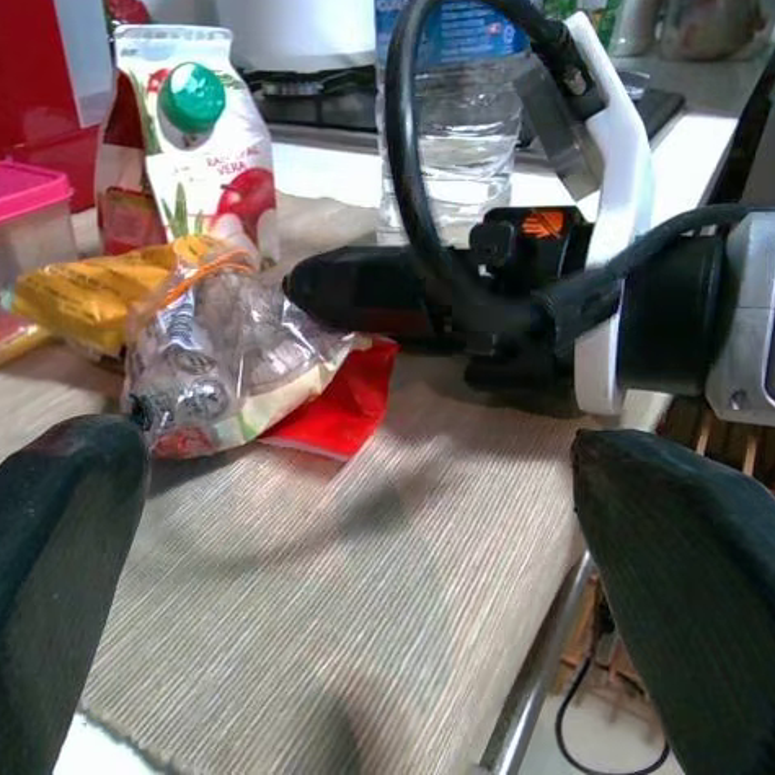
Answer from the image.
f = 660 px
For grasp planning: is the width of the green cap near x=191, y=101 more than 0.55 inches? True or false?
true
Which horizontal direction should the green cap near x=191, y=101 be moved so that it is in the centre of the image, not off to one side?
right
